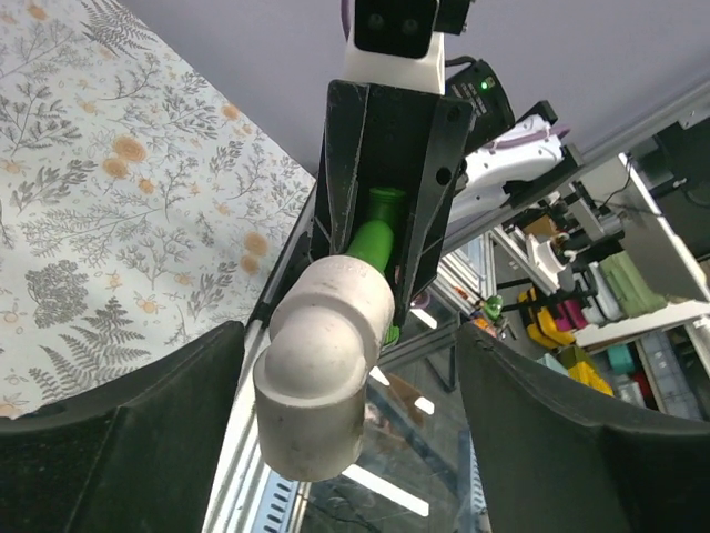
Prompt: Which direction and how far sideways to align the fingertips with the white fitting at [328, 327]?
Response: It's 4 millimeters left.

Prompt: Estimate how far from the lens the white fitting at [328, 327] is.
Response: About 122 millimeters from the camera.

